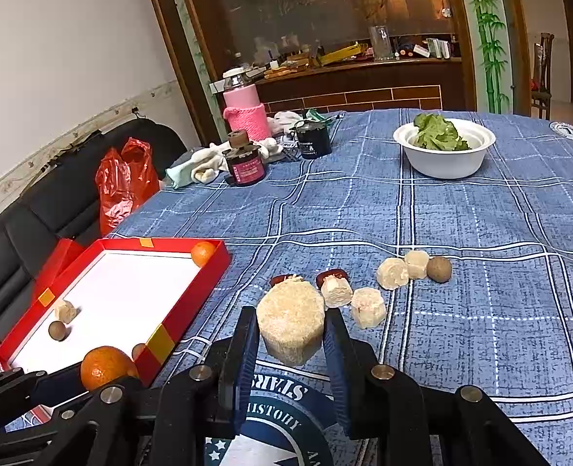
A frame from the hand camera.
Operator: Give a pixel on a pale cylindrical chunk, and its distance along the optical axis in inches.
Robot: (291, 324), 4 in
